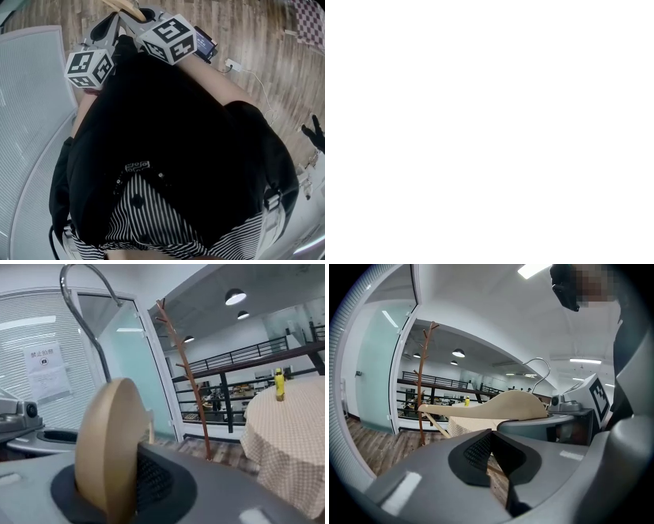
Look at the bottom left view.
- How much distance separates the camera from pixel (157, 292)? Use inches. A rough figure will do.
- Pixel (157, 292) sits about 58 in away.
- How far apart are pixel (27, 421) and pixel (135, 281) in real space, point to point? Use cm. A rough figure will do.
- 248 cm
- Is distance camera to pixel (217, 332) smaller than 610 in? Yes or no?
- yes
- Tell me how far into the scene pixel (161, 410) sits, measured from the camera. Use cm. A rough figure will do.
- Approximately 198 cm.
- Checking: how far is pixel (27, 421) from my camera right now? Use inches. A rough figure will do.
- Around 3 in.
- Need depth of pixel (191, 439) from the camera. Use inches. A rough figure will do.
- Pixel (191, 439) sits about 79 in away.
